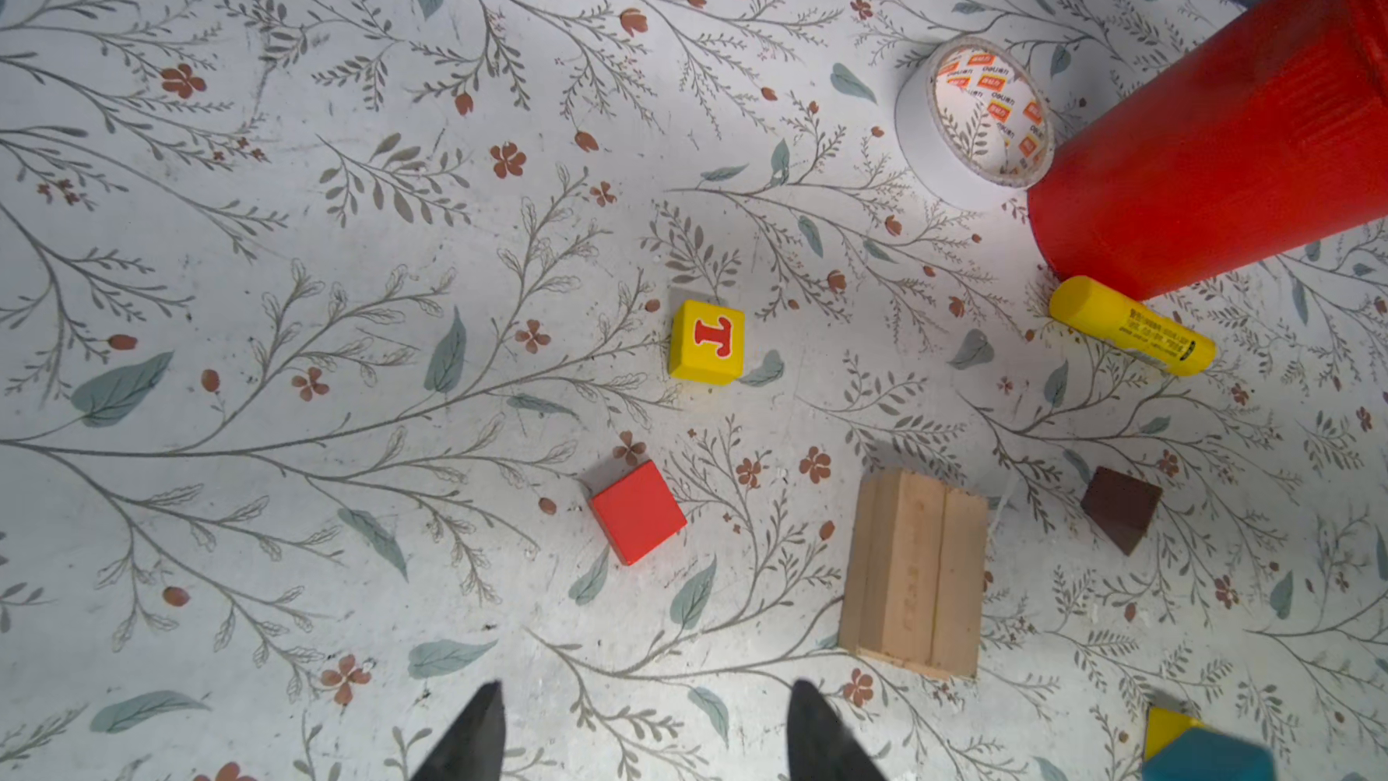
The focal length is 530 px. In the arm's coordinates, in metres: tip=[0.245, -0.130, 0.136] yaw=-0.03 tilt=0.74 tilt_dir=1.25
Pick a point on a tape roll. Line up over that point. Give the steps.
Tape roll: pixel (973, 132)
Where the gripper would land: (559, 624)
Error right in the image: about 0.247 m
Error up in the image: about 0.264 m
Image right, in the arm's axes = (cos(yaw), sin(yaw)) = (cos(-0.03), sin(-0.03)) = (1.000, -0.030)
Image up, in the arm's axes = (-sin(yaw), cos(yaw)) = (0.030, 1.000)
Move = error right * image right + error up * image up = 0.247 * (1.000, -0.030) + 0.264 * (0.030, 1.000) = (0.255, 0.257) m
Goal = tip + move = (0.245, -0.130) + (0.255, 0.257) = (0.500, 0.127) m
Distance to move = sqrt(0.255^2 + 0.257^2) = 0.362 m
Lined up before moving (within 0.02 m)? 0.362 >= 0.02, so no
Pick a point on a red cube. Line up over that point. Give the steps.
Red cube: pixel (636, 508)
Where the gripper would land: (559, 624)
Error right in the image: about 0.028 m
Error up in the image: about 0.043 m
Image right, in the arm's axes = (cos(yaw), sin(yaw)) = (cos(-0.03), sin(-0.03)) = (1.000, -0.030)
Image up, in the arm's axes = (-sin(yaw), cos(yaw)) = (0.030, 1.000)
Move = error right * image right + error up * image up = 0.028 * (1.000, -0.030) + 0.043 * (0.030, 1.000) = (0.029, 0.042) m
Goal = tip + move = (0.245, -0.130) + (0.029, 0.042) = (0.274, -0.088) m
Distance to move = sqrt(0.029^2 + 0.042^2) = 0.051 m
Lined up before moving (within 0.02 m)? 0.051 >= 0.02, so no
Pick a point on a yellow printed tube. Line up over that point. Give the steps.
Yellow printed tube: pixel (1087, 304)
Where the gripper would land: (559, 624)
Error right in the image: about 0.287 m
Error up in the image: about 0.152 m
Image right, in the arm's axes = (cos(yaw), sin(yaw)) = (cos(-0.03), sin(-0.03)) = (1.000, -0.030)
Image up, in the arm's axes = (-sin(yaw), cos(yaw)) = (0.030, 1.000)
Move = error right * image right + error up * image up = 0.287 * (1.000, -0.030) + 0.152 * (0.030, 1.000) = (0.292, 0.143) m
Goal = tip + move = (0.245, -0.130) + (0.292, 0.143) = (0.537, 0.013) m
Distance to move = sqrt(0.292^2 + 0.143^2) = 0.325 m
Lined up before moving (within 0.02 m)? 0.325 >= 0.02, so no
